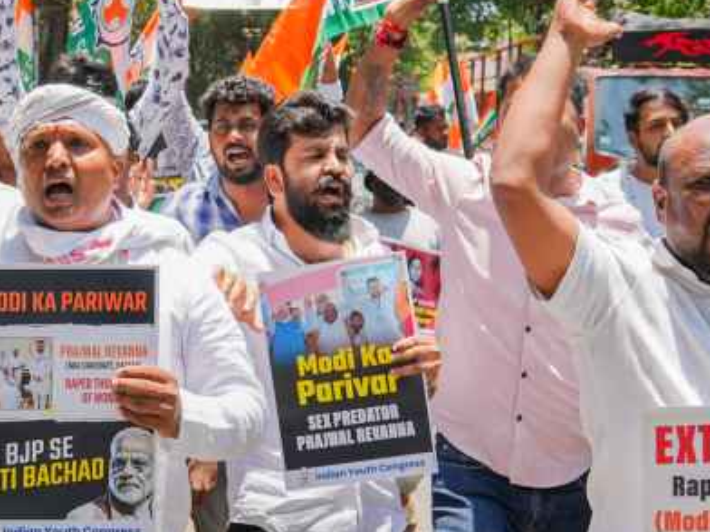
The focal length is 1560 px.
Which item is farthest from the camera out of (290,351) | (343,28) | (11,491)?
(343,28)

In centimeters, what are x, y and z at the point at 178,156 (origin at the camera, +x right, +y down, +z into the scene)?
(-89, -55, 779)

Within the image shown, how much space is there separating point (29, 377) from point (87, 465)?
8.9 inches

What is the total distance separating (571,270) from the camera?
10.9 feet

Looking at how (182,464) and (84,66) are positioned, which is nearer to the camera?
(182,464)

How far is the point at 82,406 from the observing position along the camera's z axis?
3.26m

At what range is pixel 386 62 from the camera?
468cm

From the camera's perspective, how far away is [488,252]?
466 centimetres

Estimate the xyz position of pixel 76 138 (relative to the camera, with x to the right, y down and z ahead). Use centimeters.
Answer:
(-64, -30, 355)

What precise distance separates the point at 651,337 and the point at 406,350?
2.96 ft

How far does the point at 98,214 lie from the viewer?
361 cm

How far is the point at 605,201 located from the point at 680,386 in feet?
5.45

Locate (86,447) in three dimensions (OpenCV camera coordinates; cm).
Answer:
(-57, 39, 327)

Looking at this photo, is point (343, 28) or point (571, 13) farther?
point (343, 28)

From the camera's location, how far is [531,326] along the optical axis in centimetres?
457

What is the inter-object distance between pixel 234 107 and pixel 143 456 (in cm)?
291

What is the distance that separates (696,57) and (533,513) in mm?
12131

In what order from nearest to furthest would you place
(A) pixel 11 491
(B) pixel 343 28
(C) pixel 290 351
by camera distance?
(A) pixel 11 491 < (C) pixel 290 351 < (B) pixel 343 28

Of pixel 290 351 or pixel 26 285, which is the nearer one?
pixel 26 285

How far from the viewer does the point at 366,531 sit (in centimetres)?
428

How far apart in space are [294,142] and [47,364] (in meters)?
1.40

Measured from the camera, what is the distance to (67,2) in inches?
1373

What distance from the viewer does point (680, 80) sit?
1509 cm
